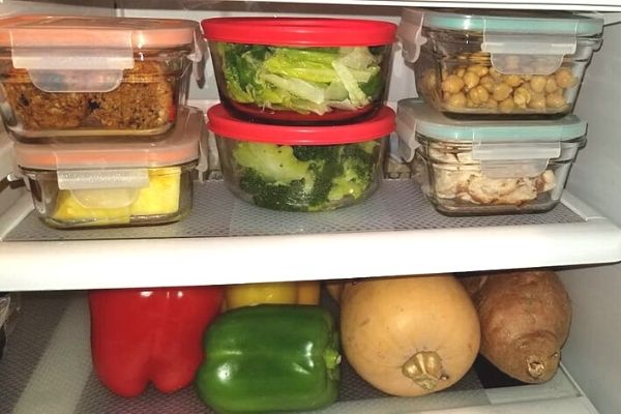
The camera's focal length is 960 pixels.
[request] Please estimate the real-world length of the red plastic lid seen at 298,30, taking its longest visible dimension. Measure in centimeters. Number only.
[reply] 14.3
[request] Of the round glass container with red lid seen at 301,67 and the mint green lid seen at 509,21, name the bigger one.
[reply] mint green lid
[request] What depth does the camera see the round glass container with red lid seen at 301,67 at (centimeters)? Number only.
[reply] 72.0
